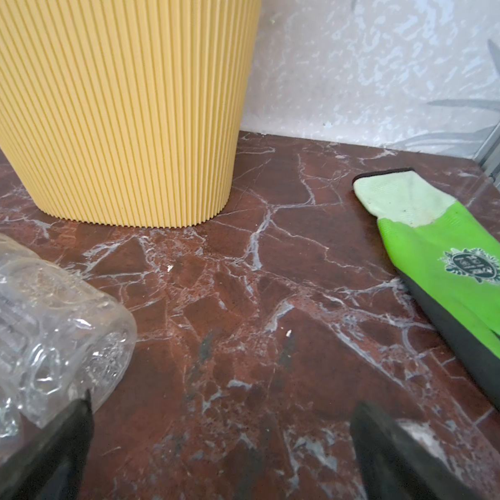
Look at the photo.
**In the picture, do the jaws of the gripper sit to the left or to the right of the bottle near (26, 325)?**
Right.

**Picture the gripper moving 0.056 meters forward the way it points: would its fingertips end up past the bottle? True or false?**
True.

